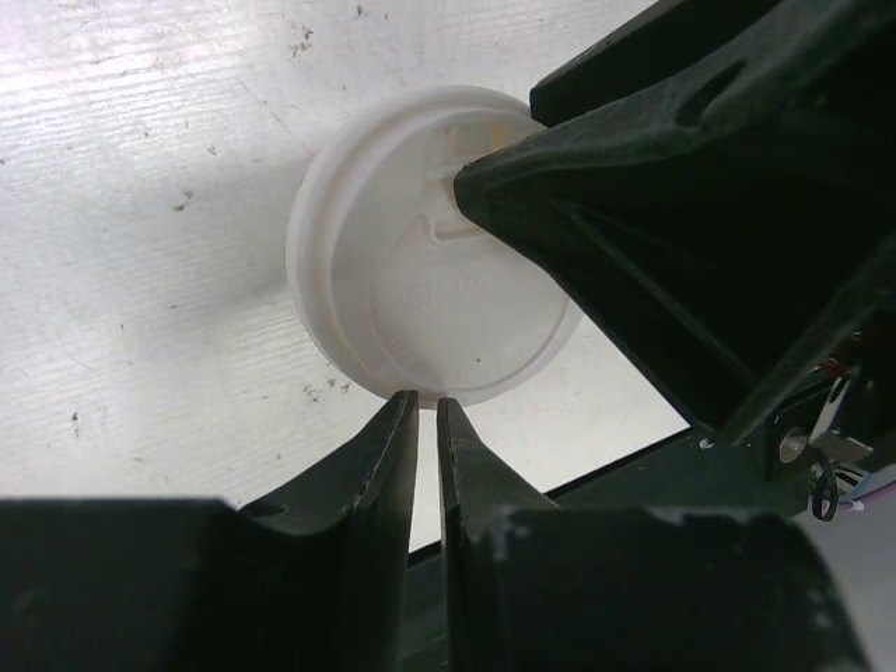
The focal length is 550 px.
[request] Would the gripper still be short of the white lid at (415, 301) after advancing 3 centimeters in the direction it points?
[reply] no
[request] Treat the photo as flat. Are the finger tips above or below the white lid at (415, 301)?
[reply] below
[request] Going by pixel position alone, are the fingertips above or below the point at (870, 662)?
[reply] above
